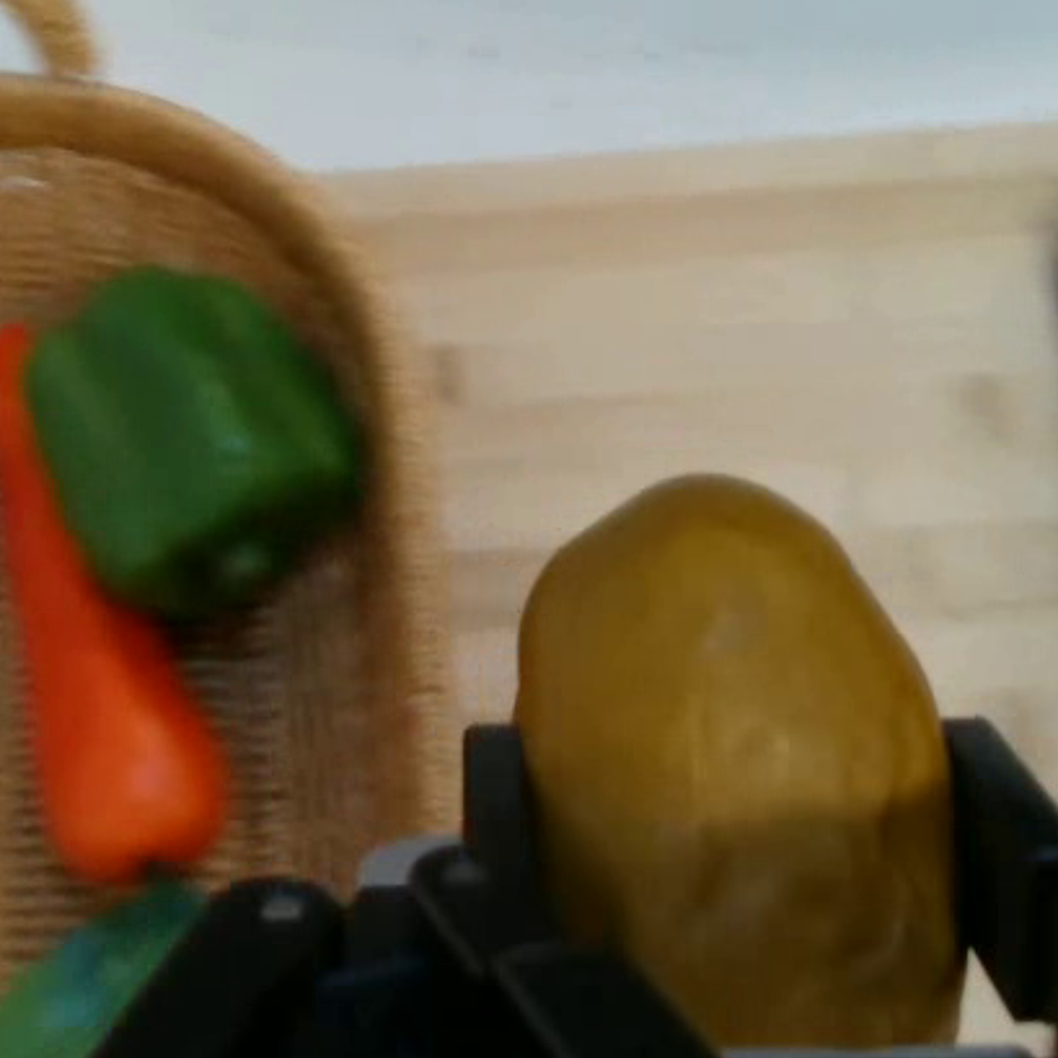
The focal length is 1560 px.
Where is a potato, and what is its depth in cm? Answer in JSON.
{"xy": [743, 764], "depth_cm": 15.8}
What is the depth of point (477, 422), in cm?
45.2
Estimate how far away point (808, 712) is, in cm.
16.1
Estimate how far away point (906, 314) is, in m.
0.455
